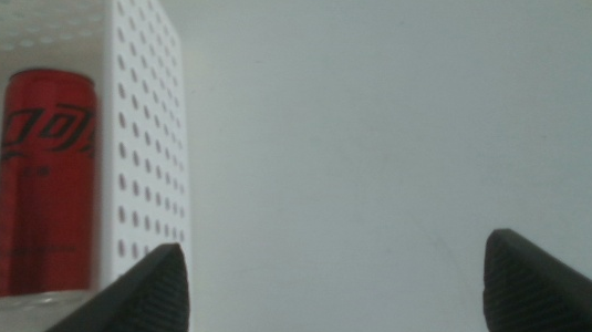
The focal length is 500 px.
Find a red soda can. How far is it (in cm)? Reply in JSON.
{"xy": [47, 183], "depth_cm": 29.7}
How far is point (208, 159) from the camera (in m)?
0.363
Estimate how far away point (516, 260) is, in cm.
10.1
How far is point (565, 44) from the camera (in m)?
0.365
